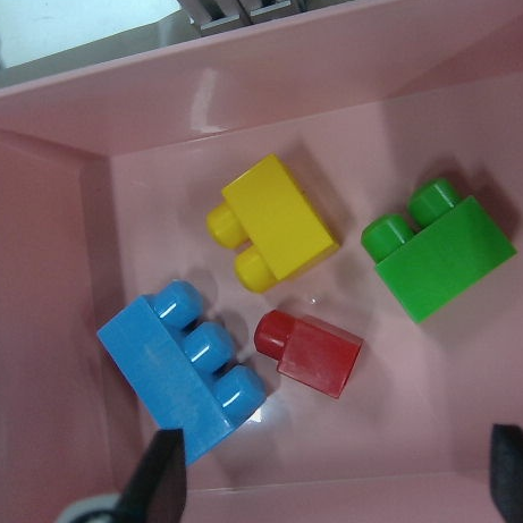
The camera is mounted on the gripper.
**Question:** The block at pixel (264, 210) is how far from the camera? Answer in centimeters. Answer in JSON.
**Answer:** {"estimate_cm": 29.6}

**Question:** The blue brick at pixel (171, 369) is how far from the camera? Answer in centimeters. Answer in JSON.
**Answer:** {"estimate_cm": 30.1}

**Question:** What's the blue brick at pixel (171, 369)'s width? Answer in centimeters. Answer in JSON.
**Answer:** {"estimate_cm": 6.1}

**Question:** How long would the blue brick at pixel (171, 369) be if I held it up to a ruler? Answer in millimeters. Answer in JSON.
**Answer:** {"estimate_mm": 93}

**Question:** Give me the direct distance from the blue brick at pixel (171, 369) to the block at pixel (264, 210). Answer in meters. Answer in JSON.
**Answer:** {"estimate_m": 0.105}

